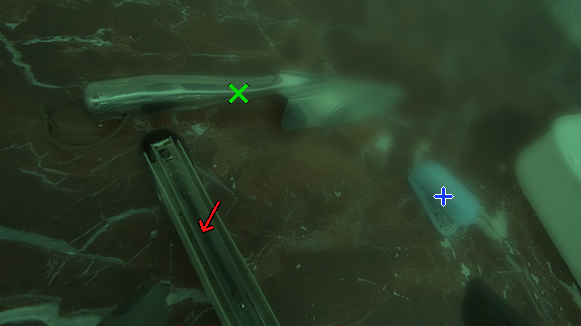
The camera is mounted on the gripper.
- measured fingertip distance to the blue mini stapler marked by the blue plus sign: 20.2 centimetres.
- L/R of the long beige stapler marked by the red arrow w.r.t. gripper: Left.
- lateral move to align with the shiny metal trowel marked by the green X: Left: 5.7 centimetres.
